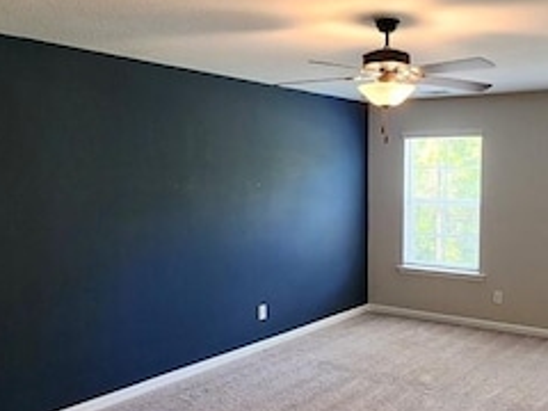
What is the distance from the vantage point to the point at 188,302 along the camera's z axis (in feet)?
15.7

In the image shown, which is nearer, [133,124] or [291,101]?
[133,124]

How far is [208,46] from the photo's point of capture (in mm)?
3890

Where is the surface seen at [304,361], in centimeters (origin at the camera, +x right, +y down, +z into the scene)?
(27, 127, 497)

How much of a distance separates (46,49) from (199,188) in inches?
56.7

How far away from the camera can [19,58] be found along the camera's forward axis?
150 inches

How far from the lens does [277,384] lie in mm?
4465

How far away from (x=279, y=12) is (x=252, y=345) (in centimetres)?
310

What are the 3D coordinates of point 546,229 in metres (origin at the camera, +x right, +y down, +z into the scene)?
(2.53, 0.22, 5.43)

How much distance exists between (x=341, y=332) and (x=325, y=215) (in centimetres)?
114

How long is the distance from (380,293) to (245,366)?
2.22 meters

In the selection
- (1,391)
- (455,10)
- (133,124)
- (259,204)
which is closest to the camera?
(455,10)

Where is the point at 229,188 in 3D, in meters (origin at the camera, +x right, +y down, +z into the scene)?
(-0.32, -0.13, 5.08)

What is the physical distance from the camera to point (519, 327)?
5618 millimetres

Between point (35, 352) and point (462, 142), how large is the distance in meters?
4.21

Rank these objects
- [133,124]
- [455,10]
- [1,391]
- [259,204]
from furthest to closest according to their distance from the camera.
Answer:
[259,204] > [133,124] > [1,391] > [455,10]

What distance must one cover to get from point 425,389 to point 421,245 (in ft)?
7.76

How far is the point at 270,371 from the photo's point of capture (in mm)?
4780

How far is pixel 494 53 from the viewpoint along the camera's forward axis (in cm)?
375

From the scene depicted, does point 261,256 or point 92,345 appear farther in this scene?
point 261,256

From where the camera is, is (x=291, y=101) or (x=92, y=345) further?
(x=291, y=101)

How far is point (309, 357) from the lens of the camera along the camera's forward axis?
508cm

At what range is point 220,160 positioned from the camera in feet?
16.4
